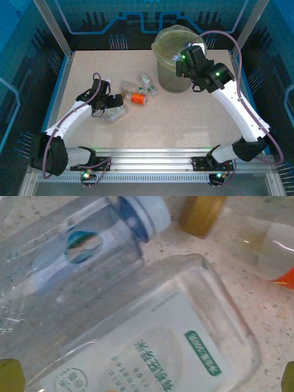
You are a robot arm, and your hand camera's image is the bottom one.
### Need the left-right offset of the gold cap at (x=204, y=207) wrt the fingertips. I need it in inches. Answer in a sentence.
The side-to-side move that centers the gripper on the gold cap at (x=204, y=207) is 1.2 in to the right.

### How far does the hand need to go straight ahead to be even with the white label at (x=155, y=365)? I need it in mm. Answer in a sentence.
The forward offset of the white label at (x=155, y=365) from the gripper's fingertips along the tool axis is 38 mm.

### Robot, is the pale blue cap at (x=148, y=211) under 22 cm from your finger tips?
Yes

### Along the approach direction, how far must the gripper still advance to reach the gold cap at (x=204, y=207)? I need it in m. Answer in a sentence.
Along the gripper's pointing direction, the gold cap at (x=204, y=207) lies ahead of the fingertips by 0.095 m.

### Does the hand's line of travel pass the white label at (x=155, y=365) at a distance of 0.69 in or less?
No

